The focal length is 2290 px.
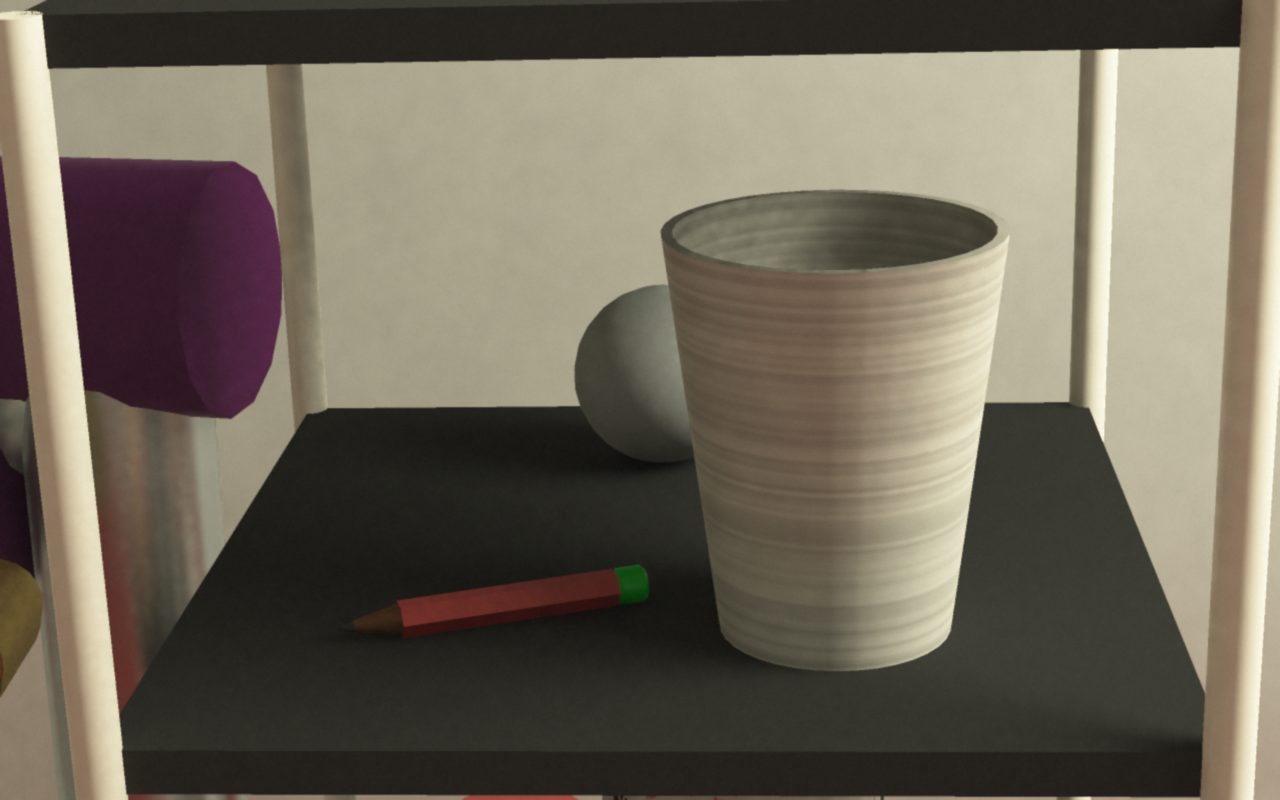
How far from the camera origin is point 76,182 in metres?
0.812

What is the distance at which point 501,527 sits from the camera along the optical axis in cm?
68.6

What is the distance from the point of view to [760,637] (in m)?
0.588

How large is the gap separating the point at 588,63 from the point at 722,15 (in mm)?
770

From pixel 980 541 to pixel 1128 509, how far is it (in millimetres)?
53

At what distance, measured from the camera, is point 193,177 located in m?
0.806

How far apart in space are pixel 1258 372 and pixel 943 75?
736 mm

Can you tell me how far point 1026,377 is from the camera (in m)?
1.259

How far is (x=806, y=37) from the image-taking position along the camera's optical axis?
1.603 feet

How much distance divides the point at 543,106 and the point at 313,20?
77.3 centimetres

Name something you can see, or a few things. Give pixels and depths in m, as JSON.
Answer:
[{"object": "cup", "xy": [835, 411], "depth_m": 0.552}]

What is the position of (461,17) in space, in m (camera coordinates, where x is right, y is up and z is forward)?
(-0.038, 0.082, 0.492)

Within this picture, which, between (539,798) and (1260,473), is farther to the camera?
(539,798)

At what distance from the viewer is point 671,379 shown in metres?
0.704

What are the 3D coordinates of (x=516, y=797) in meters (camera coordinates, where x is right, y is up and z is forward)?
(-0.054, -0.174, 1.001)

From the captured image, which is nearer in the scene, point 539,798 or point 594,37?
point 594,37

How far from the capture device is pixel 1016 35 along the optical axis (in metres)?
0.486
